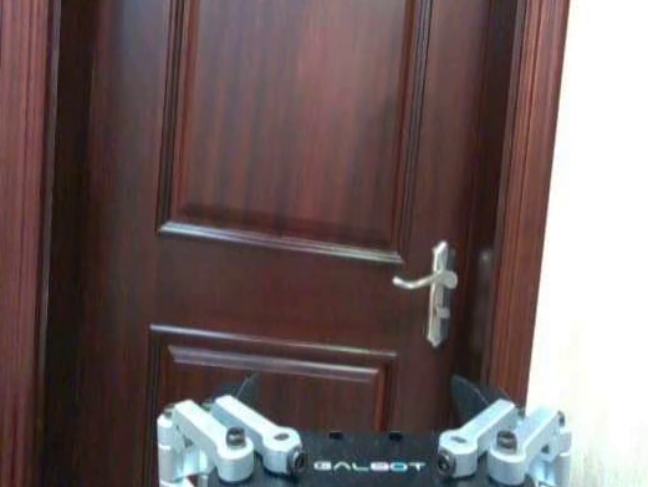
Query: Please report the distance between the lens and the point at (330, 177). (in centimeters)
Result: Estimated at 72.6 centimeters.
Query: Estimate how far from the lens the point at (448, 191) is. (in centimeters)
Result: I'd say 74.3 centimeters.
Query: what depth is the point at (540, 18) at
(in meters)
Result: 0.638 meters, roughly.
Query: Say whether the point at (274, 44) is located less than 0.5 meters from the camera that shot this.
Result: no
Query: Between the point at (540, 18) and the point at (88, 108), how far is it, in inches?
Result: Close to 28.9 inches.
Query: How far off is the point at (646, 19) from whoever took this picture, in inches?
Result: Maybe 26.2 inches.
